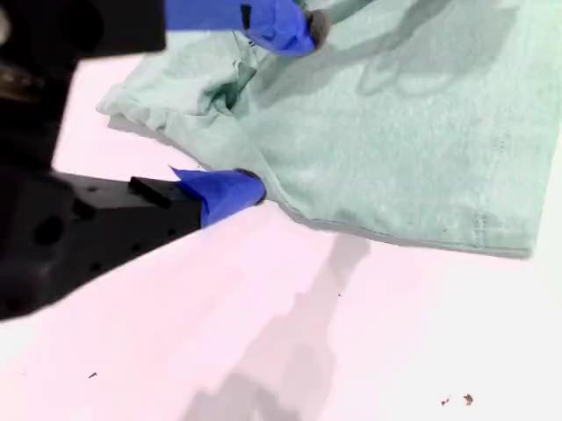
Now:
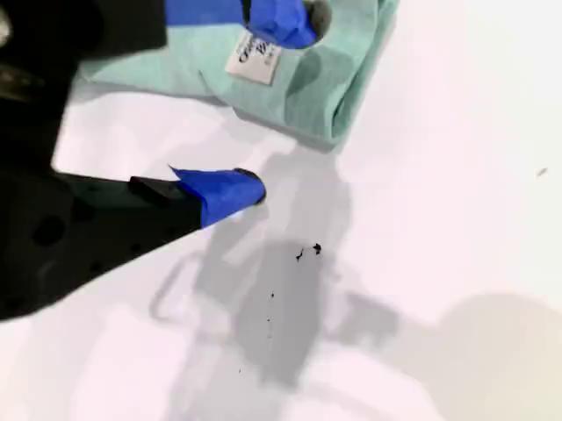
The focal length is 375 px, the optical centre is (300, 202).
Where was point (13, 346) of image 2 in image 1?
[75, 389]
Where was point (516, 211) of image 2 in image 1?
out of view
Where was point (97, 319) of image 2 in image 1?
[193, 380]
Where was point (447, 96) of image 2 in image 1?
out of view
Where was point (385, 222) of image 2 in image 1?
out of view
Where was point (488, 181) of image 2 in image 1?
out of view
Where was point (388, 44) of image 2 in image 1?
out of view
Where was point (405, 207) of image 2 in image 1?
out of view
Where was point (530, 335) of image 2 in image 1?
out of view
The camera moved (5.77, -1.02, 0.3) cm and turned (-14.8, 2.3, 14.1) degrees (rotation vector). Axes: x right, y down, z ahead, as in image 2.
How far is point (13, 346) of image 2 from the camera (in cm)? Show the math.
Same point in image 1: (75, 389)
Lens distortion: too large to triangulate
Estimated depth ~ 21.4 cm
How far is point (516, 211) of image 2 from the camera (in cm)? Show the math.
Same point in image 1: out of view, so can't triangulate
Estimated depth ~ 10.2 cm
